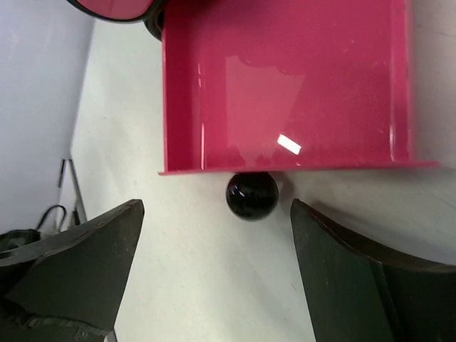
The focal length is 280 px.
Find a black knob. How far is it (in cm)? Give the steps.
Location: (252, 192)
Edge pixels: (226, 196), (278, 196)
Span in the image = 278 - 226 = 52 px
Actual span ≈ 3.0 cm
Distance from the camera = focal length · actual span / span in the image = 280 · 3.0 / 52 = 16.2 cm
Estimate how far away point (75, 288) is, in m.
0.085
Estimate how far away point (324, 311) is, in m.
0.100
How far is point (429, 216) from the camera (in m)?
0.113
